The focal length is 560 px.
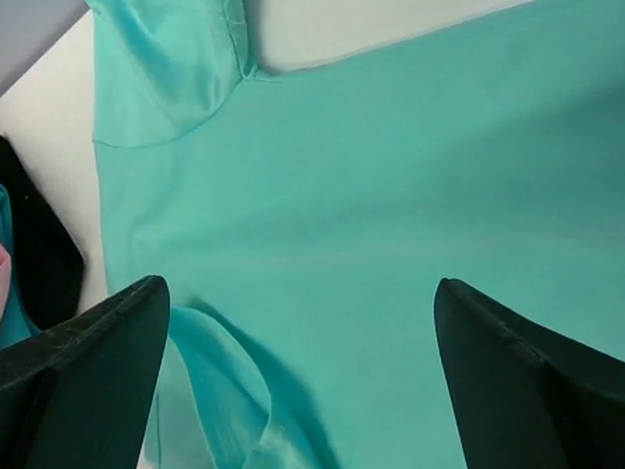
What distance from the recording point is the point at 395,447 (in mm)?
289

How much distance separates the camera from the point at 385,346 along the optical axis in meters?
0.272

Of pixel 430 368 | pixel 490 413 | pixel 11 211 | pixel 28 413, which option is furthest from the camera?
pixel 11 211

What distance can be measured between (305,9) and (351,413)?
208 millimetres

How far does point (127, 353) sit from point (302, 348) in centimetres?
20.5

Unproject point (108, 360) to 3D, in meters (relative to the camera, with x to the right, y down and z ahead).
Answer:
(-0.039, 0.024, 0.107)

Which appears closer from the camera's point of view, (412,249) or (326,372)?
(412,249)

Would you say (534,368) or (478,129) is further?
(478,129)

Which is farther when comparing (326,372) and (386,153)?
(326,372)

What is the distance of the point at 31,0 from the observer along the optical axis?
13.27 inches

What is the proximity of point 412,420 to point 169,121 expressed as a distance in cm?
21.9

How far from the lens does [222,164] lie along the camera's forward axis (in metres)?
0.313

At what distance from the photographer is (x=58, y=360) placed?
0.290 ft

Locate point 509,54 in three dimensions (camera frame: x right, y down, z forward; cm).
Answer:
(6.8, -6.3, 19.0)

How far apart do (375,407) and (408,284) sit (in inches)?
3.07

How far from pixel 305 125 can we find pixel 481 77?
0.091 metres

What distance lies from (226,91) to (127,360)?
20.2 centimetres

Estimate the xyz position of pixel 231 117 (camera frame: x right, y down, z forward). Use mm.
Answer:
(-44, -63, 296)

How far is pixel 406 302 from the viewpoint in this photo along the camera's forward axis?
10.01 inches

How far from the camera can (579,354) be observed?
0.090 m

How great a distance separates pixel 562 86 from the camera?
182 millimetres

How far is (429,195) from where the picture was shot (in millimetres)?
229

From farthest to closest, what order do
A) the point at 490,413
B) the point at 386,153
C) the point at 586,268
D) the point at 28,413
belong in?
1. the point at 386,153
2. the point at 586,268
3. the point at 490,413
4. the point at 28,413
